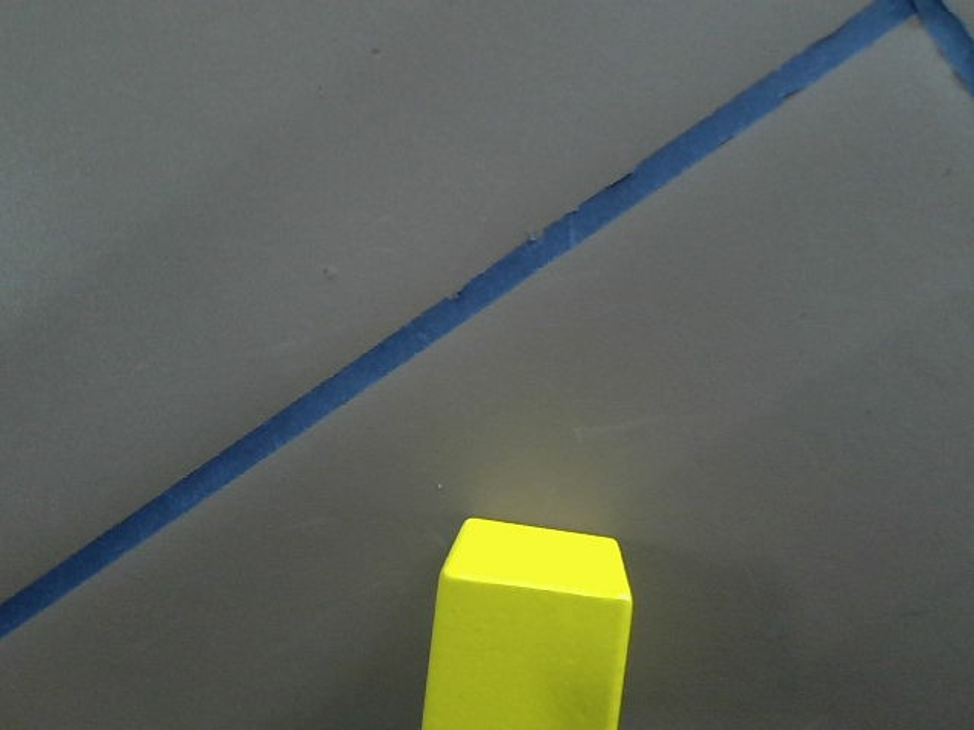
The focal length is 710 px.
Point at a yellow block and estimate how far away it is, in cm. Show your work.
Location: (533, 619)
Opposite edges: (434, 622), (627, 644)
Size in pixels = √((627 − 434)² + (644 − 622)²) = 194 px
Real size ≈ 4.9 cm
Distance = focal length × real size / size in pixels = 710 × 4.9 / 194 = 17.9 cm
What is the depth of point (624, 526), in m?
0.223
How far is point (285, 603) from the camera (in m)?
0.234
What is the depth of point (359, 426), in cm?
22.9
